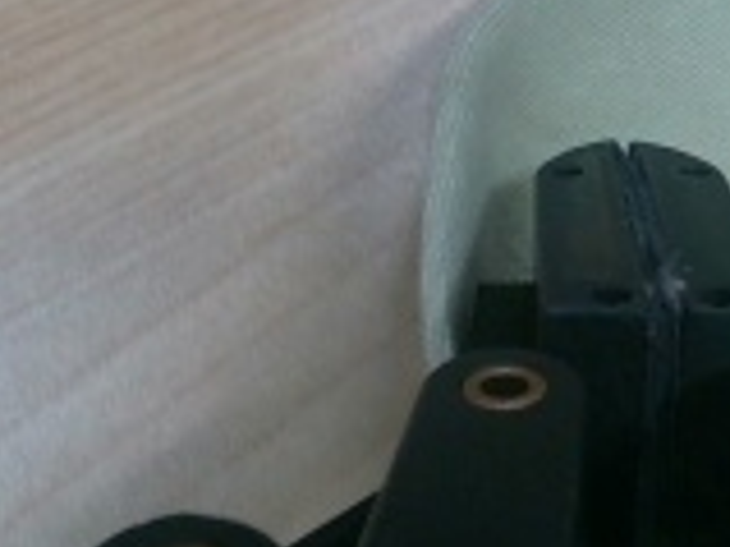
- viewer distance to the point at (447, 85) (centimeters): 10.8
- the point at (16, 20) ↔ the point at (640, 268) distance (centimeters): 8.2
- the point at (112, 425) depth (from camera) (centimeters): 10.6
- farther item, the point at (640, 268) vs the point at (250, 71): point at (250, 71)
- depth margin the point at (617, 29) over the point at (645, 535) (centimeters): 3.3
